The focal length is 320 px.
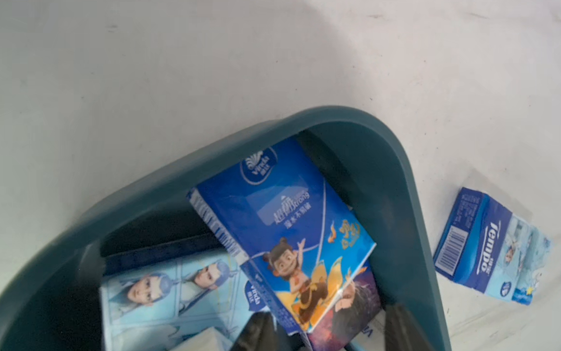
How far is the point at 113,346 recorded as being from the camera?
143mm

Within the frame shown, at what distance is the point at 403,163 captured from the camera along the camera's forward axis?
14.4 centimetres

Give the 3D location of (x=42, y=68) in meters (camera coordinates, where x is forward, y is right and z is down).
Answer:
(0.136, -0.092, -0.040)

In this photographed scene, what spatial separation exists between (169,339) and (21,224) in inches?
2.91

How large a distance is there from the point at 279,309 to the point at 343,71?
129 mm

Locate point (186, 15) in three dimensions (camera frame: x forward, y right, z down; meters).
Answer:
(0.151, -0.043, -0.070)

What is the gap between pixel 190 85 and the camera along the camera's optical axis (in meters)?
0.160

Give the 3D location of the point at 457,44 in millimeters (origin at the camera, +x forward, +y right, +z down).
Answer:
(233, 141, -97)

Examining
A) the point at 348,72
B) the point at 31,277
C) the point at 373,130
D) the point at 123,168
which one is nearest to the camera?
the point at 31,277

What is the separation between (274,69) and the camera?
0.175 meters

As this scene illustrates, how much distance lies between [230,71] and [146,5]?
4.5cm

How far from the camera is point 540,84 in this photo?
0.991 ft

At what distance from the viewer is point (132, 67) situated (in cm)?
14.8

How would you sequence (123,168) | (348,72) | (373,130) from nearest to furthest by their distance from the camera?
(373,130), (123,168), (348,72)

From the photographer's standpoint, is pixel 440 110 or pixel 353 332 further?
pixel 440 110

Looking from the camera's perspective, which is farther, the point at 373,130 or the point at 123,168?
the point at 123,168

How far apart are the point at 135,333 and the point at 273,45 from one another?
0.138 m

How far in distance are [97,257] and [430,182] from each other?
22.6 cm

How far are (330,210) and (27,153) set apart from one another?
0.127 metres

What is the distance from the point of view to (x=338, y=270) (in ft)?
0.521

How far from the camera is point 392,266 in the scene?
18.6 cm

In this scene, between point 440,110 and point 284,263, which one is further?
point 440,110

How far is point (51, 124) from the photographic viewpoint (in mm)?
142
